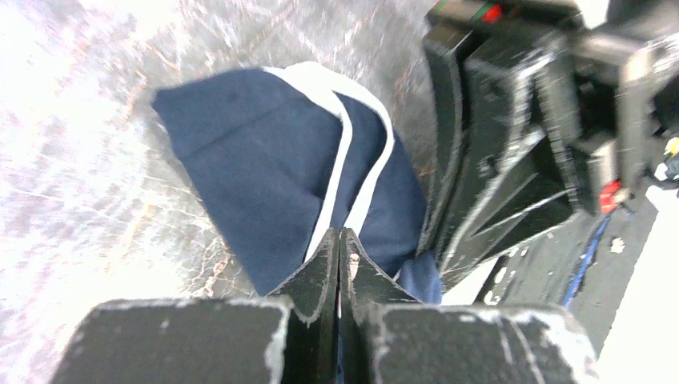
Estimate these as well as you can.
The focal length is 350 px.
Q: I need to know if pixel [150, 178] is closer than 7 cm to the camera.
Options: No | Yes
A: No
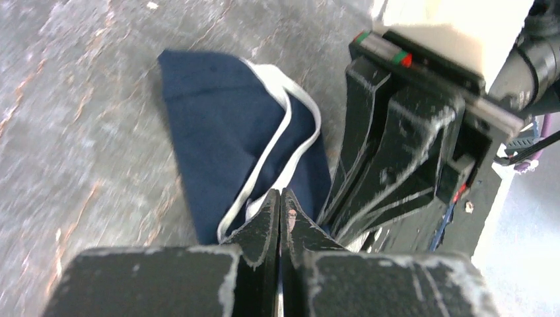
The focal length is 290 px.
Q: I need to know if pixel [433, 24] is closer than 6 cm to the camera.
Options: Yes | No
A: No
